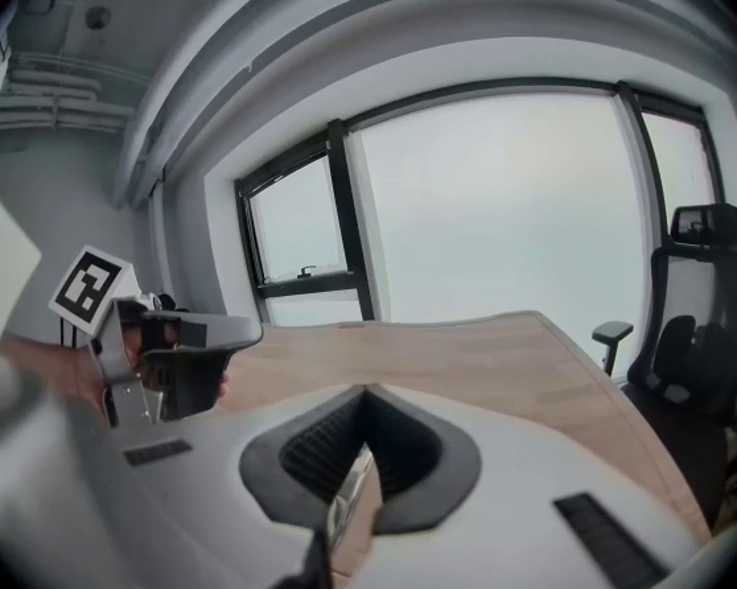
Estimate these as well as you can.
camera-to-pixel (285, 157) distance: 105 centimeters
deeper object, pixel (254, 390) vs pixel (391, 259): Pixel (391, 259)
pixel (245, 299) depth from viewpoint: 131 centimeters
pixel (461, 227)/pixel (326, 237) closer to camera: Pixel (461, 227)
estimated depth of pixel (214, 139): 89 centimeters
